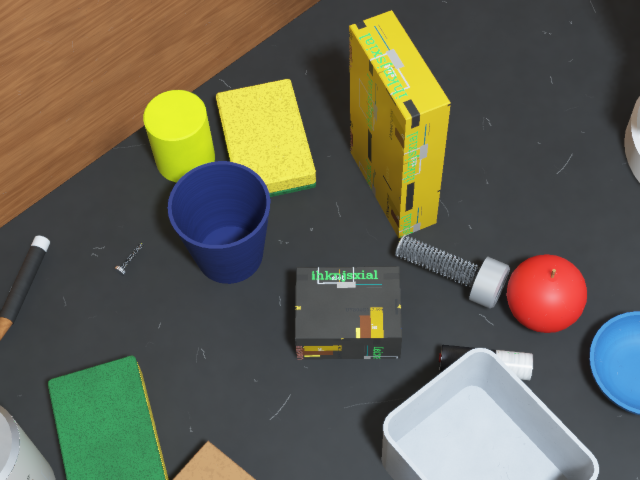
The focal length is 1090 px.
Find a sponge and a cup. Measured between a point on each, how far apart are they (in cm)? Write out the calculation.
Sponge: at (268, 135), depth ≈ 94.3 cm
Cup: at (222, 219), depth ≈ 91.5 cm
Gap across the image ≈ 8.2 cm
Depth gap = 94.3 − 91.5 = 2.8 cm
Distance = √(gap across the image² + depth gap²) = √(8.2² + 2.8²) = 8.7 cm
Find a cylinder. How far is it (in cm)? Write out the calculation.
Pixel: (178, 133)
Opposite edges: (150, 142), (208, 126)
Size in pixels = √((208 − 150)² + (142 − 126)²) = 60 px
Actual size ≈ 5.0 cm
Distance from the camera = focal length × actual size / size in pixels = 1090 × 5.0 / 60 = 90.8 cm
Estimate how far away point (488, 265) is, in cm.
85.9
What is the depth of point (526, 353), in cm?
84.2
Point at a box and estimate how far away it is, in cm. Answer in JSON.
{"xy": [396, 122], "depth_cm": 79.3}
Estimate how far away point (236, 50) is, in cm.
145.1
